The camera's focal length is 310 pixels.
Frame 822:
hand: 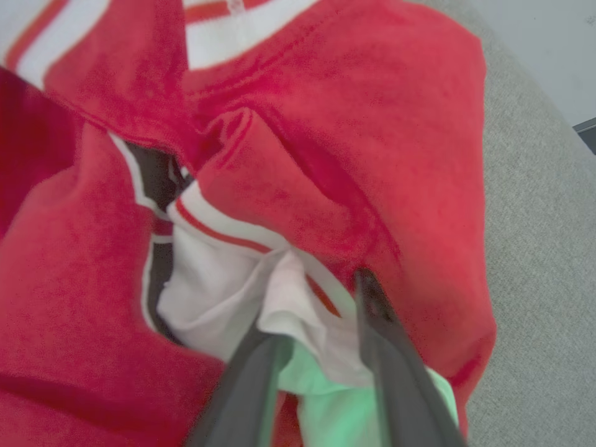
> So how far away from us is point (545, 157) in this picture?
17.8 cm
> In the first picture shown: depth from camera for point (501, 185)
16.3 cm
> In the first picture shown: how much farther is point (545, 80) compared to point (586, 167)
12.7 cm
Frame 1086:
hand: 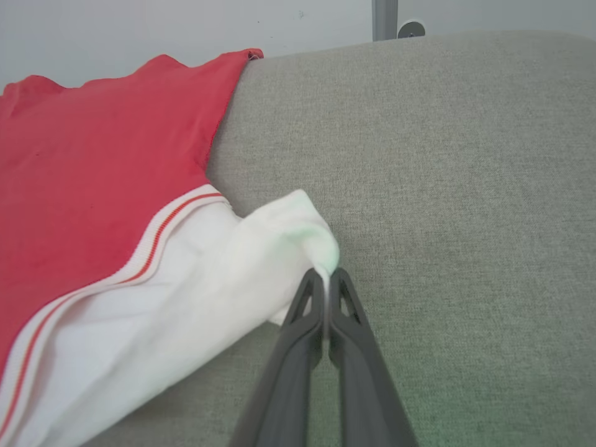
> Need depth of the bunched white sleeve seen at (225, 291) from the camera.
13.5 cm
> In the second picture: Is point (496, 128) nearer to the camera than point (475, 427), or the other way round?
point (475, 427)
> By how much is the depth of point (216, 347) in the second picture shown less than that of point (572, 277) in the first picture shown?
3.9 cm
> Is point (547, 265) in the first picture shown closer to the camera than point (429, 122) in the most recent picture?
yes
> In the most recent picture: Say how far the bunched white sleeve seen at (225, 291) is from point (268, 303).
2.0 cm
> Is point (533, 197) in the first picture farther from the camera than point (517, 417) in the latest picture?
yes
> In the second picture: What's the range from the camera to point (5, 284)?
17.3 cm
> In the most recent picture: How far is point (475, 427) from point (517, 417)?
1.7 cm
